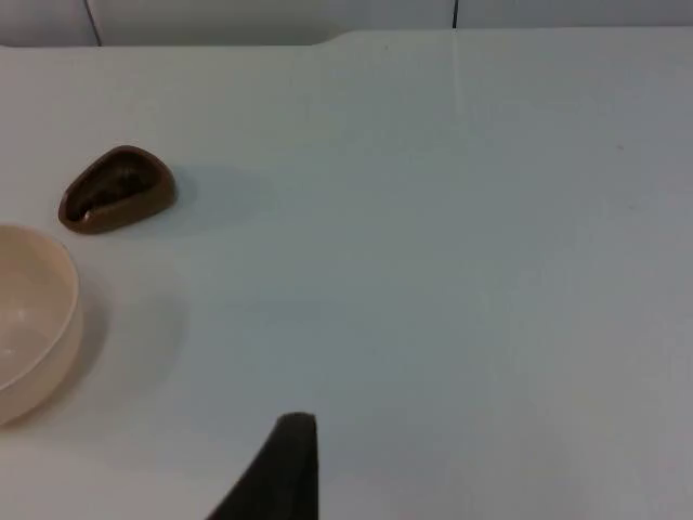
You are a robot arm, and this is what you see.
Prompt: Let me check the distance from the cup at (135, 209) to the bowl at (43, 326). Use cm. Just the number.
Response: 11.6

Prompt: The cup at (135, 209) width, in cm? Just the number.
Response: 6.1

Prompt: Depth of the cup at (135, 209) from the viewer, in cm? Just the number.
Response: 53.1

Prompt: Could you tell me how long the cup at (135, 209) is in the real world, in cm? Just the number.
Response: 9.1

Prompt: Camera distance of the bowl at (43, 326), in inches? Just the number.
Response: 18.7

